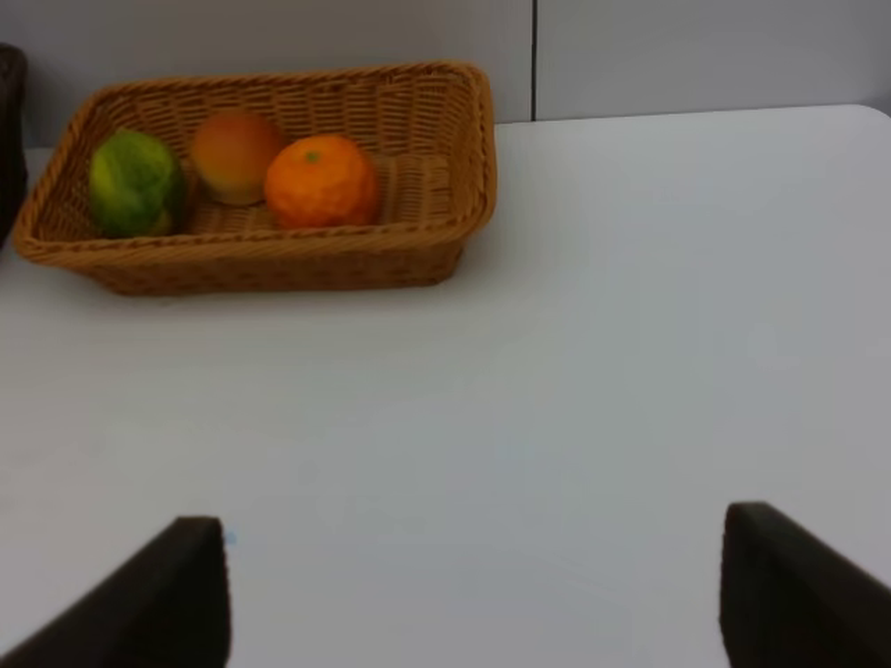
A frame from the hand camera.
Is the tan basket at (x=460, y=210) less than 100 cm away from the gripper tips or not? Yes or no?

Yes.

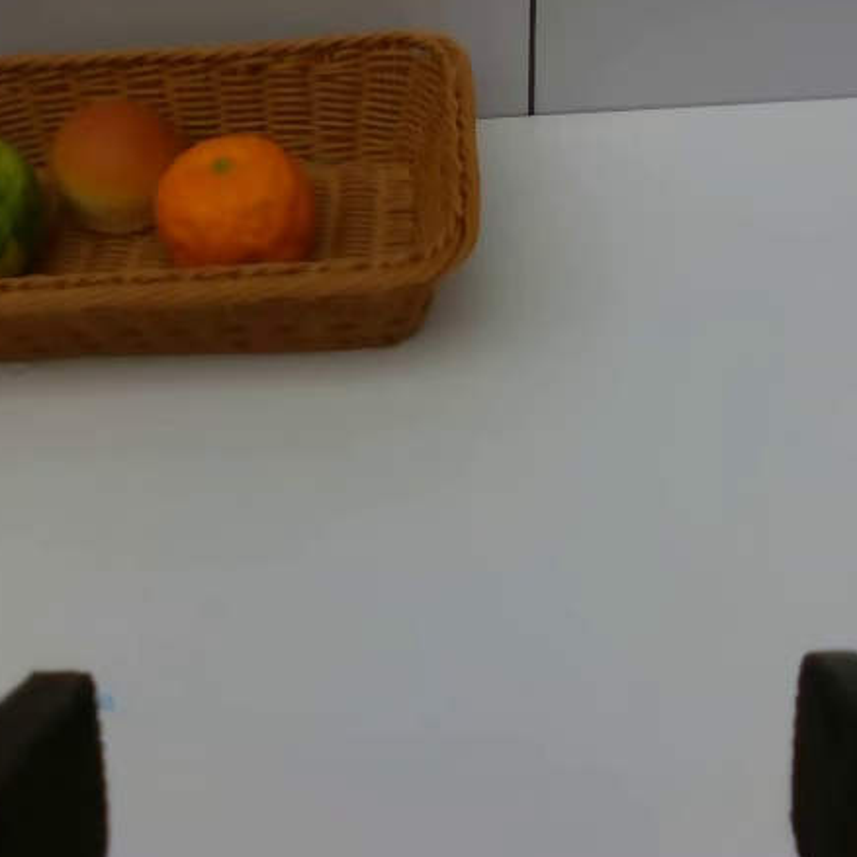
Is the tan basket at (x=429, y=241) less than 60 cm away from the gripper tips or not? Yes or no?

Yes.

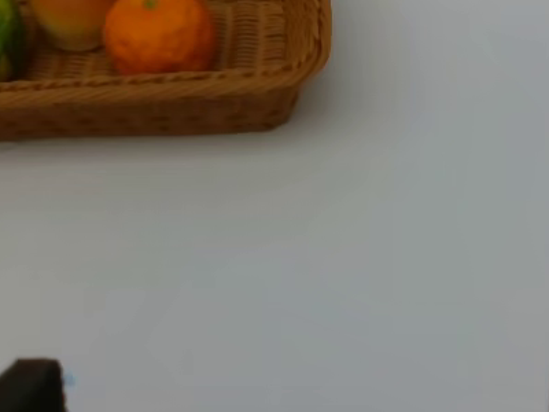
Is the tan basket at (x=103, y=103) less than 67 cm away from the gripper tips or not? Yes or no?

Yes.

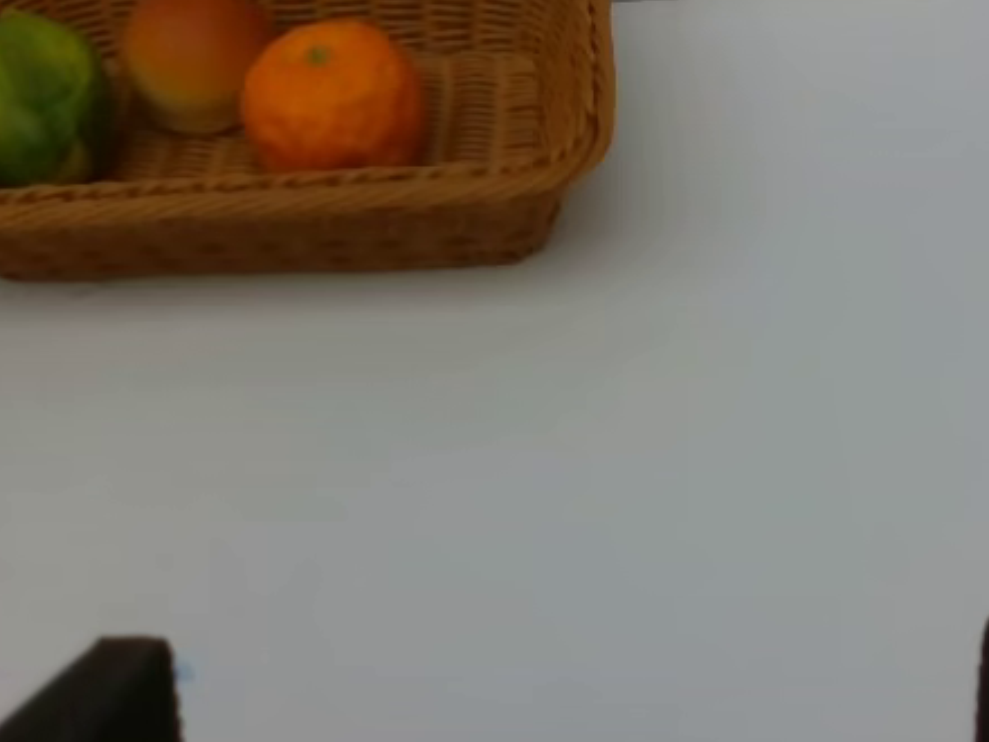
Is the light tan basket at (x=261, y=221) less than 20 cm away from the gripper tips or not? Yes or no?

No.

